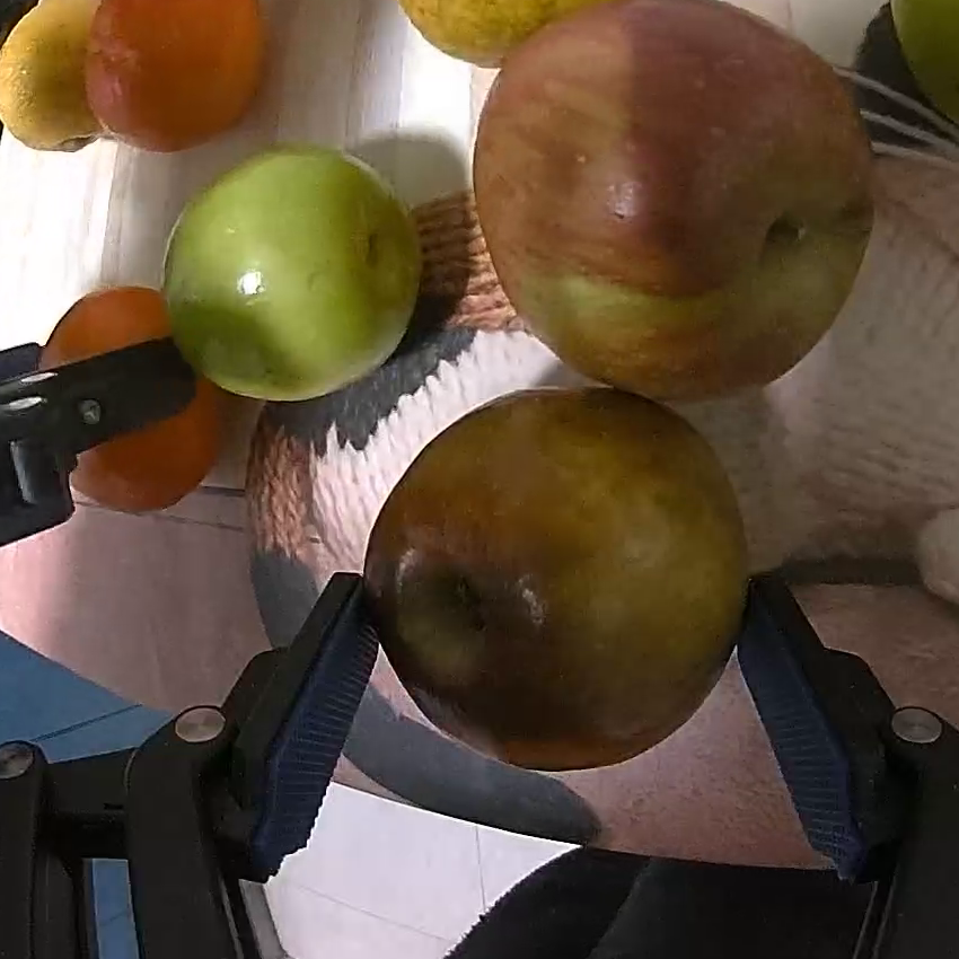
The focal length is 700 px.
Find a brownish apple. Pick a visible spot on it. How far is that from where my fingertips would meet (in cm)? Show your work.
Where the fingertips would meet: at (560, 598), depth ≈ 12.9 cm
Brownish apple: at (560, 577), depth ≈ 8.9 cm
Ahead = object depth - fingertip depth = 8.9 - 12.9 = -4.0 cm
Right of the fingertips ≈ 0.0 cm
Down from the fingertips ≈ -1.4 cm
Distance = √(ahead² + right² + down²) = √((-4.0)² + 0.0² + (-1.4)²) = 4.2 cm
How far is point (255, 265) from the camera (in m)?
0.12
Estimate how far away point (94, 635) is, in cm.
21.9
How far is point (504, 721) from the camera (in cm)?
9.2
